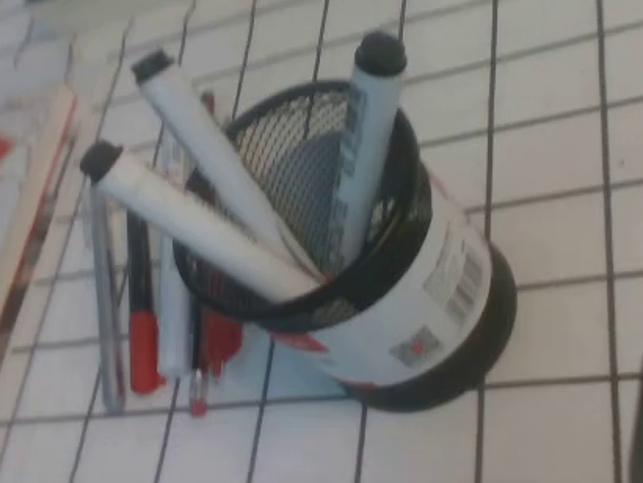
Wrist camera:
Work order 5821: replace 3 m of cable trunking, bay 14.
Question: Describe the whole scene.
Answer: A black mesh cup with a white label stands on a white surface marked with dark grid lines, holding three white markers with black ends. Several pens and markers, some with red parts, lie to the left of it. The picture is rather blurry.

Question: How long would a straight line from the spot at pixel (417, 112) to the holder at (378, 300) be (inches)?
Answer: Estimated: 6.5 inches.

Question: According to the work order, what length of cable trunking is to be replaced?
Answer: 3 m

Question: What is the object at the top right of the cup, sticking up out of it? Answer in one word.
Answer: Marker

Question: How much distance separates the camera from the spot at pixel (417, 112) (inches)?
Answer: 17.0 inches.

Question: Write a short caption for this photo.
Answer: A black mesh cup holding white markers sits on a white surface with a dark grid, next to several loose pens.

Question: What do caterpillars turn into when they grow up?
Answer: Butterflies or moths

Question: is the camera less than 30 inches away from the holder at (378, 300)
Answer yes or no.
Answer: yes

Question: Which is farther from the spot the photo was taken from, the spot at pixel (342, 480) or the spot at pixel (94, 248)?
Answer: The spot at pixel (94, 248) is the farther one.

